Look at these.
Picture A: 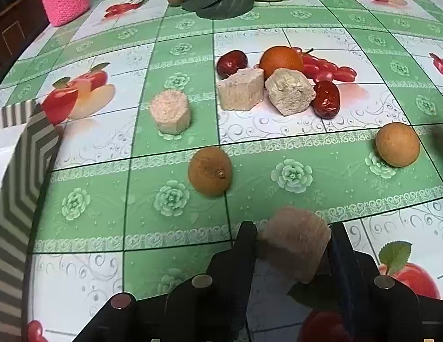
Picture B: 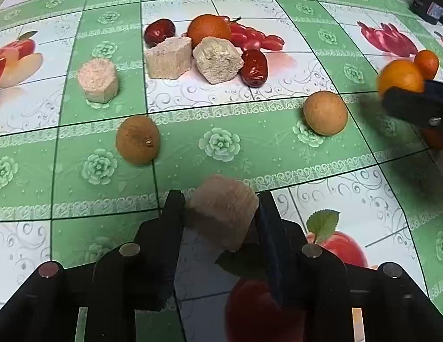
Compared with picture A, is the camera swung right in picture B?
Yes
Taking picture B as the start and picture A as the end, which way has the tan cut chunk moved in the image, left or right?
Right
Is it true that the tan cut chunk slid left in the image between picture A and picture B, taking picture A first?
Yes
